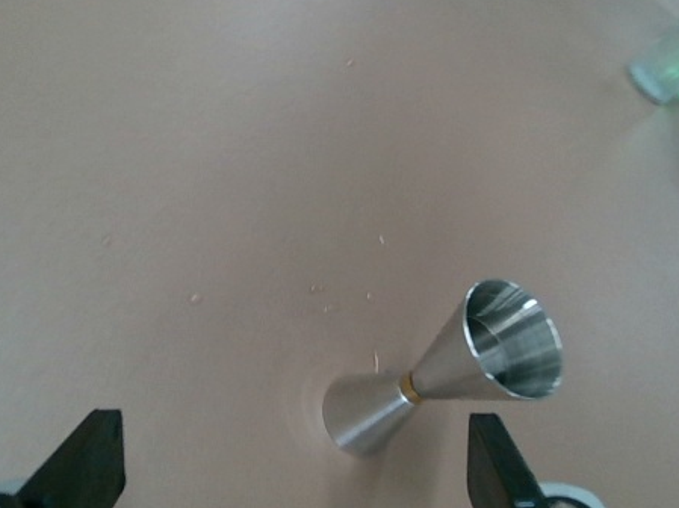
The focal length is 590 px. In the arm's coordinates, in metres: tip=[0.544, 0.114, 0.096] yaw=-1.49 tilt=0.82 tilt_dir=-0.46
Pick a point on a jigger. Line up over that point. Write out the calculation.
Jigger: pixel (443, 378)
Spot straight below the gripper: (190, 477)
Offset right in the picture ~ 0.076 m
Offset up in the picture ~ 0.030 m
Picture right, in the arm's axes = (cos(yaw), sin(yaw)) = (cos(-1.49), sin(-1.49)) = (0.081, -0.997)
Picture up, in the arm's axes = (-sin(yaw), cos(yaw)) = (0.997, 0.081)
Move = offset right * picture right + offset up * picture up = 0.076 * (0.081, -0.997) + 0.030 * (0.997, 0.081) = (0.036, -0.073) m
New position = tip + move = (0.544, 0.114) + (0.036, -0.073) = (0.580, 0.041) m
Distance to move = sqrt(0.036**2 + (-0.073)**2) = 0.081 m
Lined up already (within 0.02 m)? 0.081 >= 0.02, so no
